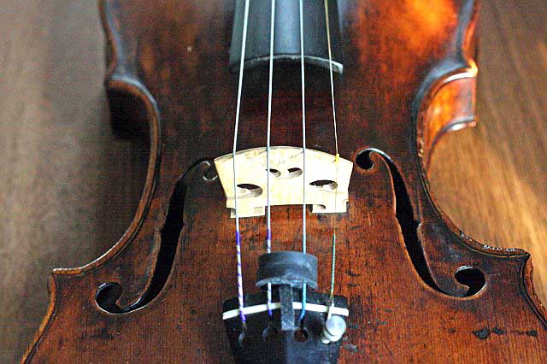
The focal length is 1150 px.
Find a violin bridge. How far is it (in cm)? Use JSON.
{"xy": [285, 180], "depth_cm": 37.5}
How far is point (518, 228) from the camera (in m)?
0.456
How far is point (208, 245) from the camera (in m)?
0.375
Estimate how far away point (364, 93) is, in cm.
42.4
